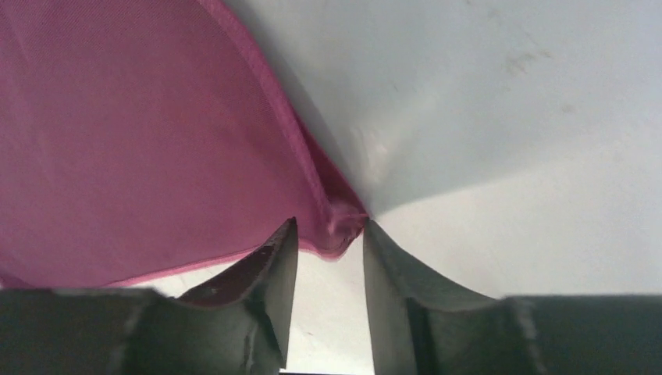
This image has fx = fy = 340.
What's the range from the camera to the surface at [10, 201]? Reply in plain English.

Relative to the camera, the surface at [10, 201] sits at a depth of 253 mm.

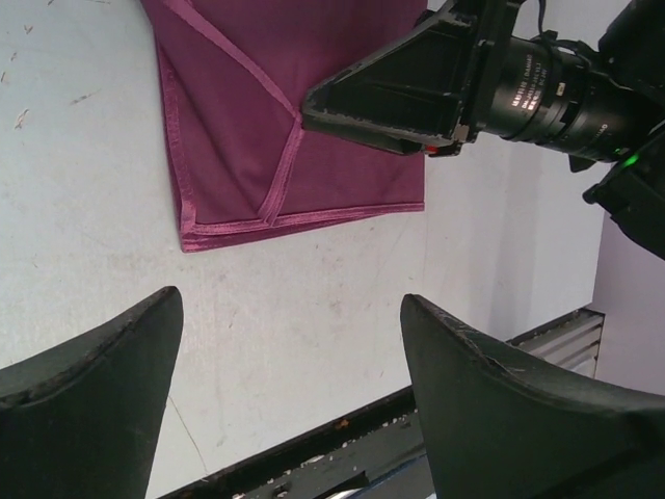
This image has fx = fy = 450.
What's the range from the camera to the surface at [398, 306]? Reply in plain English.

Relative to the camera, the surface at [398, 306] sits at a depth of 429 mm.

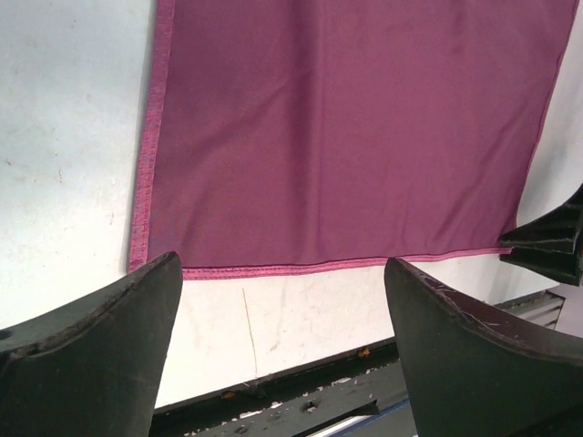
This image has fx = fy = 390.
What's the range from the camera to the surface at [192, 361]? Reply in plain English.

Relative to the camera, the surface at [192, 361] sits at a depth of 245 mm.

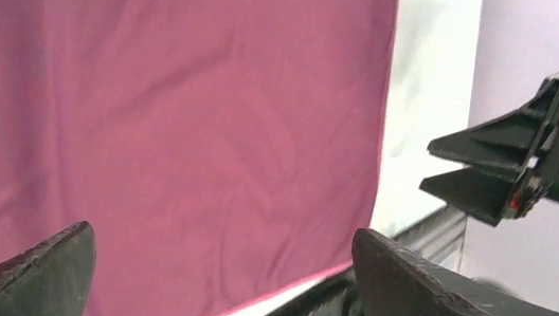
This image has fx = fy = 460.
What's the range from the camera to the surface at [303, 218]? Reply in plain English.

Relative to the camera, the surface at [303, 218] sits at a depth of 431 mm.

